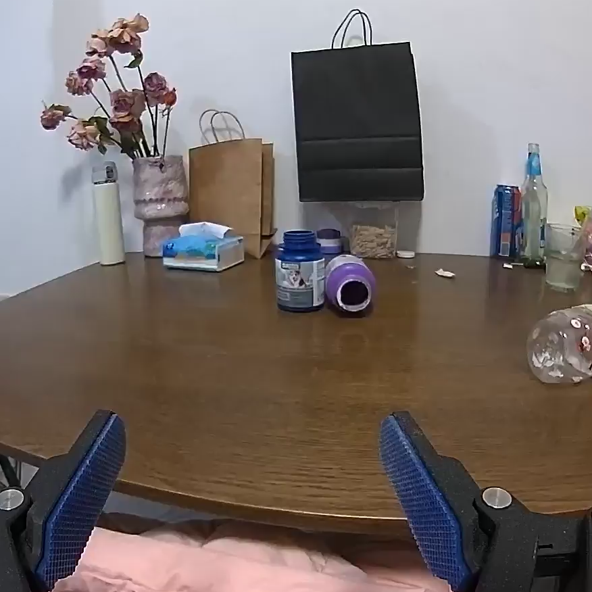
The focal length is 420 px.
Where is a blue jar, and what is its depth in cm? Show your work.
Pixel: (300, 272)
Opposite edges: (275, 271), (325, 271)
Apparent size = 325 - 275 = 50 px
True size ≈ 6.2 cm
Depth = focal length · true size / apparent size = 420 · 6.2 / 50 = 52.1 cm
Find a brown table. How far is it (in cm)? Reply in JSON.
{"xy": [259, 385], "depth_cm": 34.8}
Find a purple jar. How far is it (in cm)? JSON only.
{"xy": [351, 285], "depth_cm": 49.6}
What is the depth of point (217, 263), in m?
0.761
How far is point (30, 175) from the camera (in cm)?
112.5
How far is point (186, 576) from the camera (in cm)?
21.6
